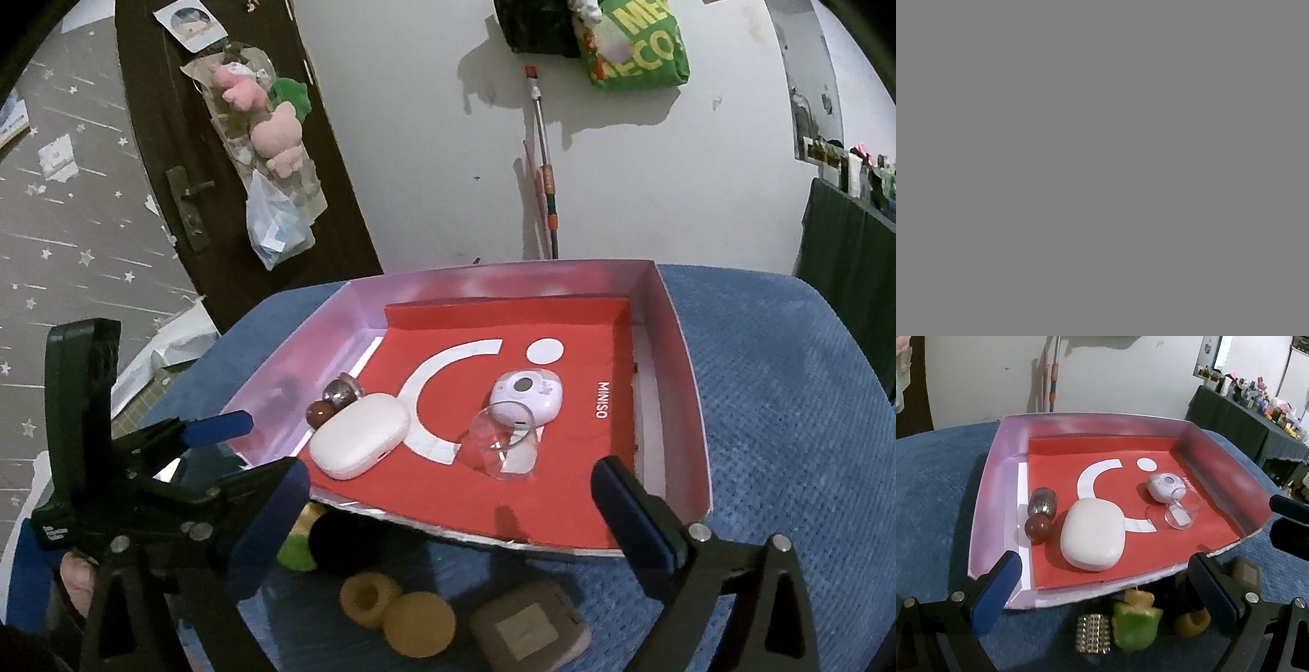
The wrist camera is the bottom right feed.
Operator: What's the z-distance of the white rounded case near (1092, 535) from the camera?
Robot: 0.173 m
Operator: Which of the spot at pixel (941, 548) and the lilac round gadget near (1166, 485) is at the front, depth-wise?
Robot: the spot at pixel (941, 548)
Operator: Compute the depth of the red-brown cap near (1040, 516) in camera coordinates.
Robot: 0.181 m
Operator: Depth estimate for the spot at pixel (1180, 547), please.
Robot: 0.209 m
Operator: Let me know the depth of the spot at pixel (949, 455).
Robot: 0.259 m
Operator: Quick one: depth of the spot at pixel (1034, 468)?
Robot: 0.264 m
